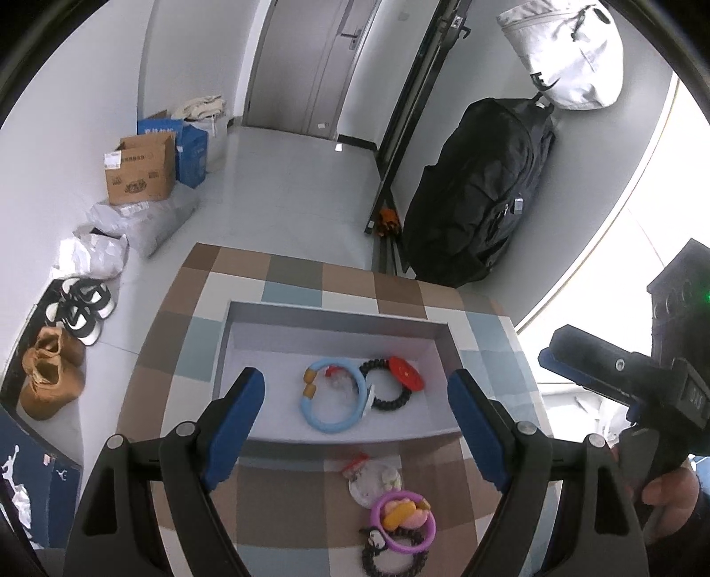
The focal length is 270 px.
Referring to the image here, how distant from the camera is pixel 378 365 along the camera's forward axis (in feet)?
0.800

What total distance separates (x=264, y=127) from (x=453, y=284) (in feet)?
7.462

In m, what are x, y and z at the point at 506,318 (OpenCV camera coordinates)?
(0.224, 0.024, 0.360)

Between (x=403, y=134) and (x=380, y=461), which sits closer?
(x=380, y=461)

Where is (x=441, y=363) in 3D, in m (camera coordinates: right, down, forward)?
(0.076, 0.053, 0.226)

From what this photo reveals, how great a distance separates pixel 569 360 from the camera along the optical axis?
96mm

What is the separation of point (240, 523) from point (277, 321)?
6.05 inches

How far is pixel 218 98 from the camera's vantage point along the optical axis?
0.901 m

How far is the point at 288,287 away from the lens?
28.6 centimetres

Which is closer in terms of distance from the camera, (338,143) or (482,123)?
(482,123)

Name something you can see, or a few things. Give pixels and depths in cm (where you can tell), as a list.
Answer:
- checked tablecloth [287, 270]: 30.1 cm
- closed door [310, 65]
- red charm [406, 375]: 23.1 cm
- clear packet [374, 482]
- black beaded bracelet [390, 562]
- light blue bracelet [326, 425]

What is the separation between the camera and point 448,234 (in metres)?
0.502

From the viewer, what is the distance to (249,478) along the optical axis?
0.153 metres

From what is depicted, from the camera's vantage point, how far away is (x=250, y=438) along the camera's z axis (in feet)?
0.399

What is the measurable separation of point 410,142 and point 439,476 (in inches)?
55.24

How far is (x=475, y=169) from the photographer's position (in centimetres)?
40.8

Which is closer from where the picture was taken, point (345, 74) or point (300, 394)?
point (300, 394)

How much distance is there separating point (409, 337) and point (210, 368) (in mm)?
172
